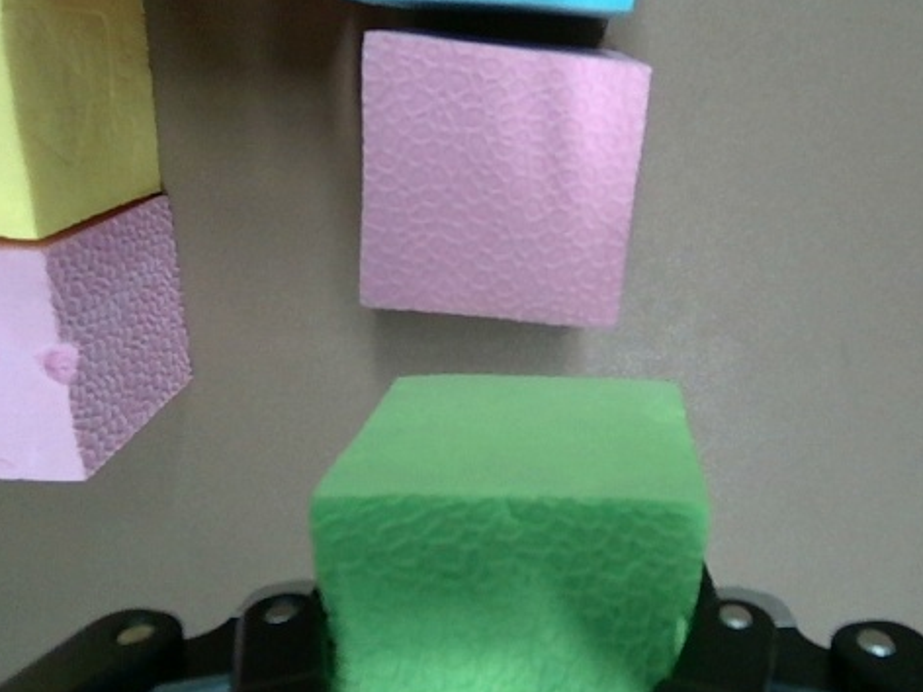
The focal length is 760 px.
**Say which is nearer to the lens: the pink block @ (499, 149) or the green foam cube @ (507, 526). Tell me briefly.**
The green foam cube, by the look of it.

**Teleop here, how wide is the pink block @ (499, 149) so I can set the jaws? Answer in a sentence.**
I'd put it at 0.058 meters.

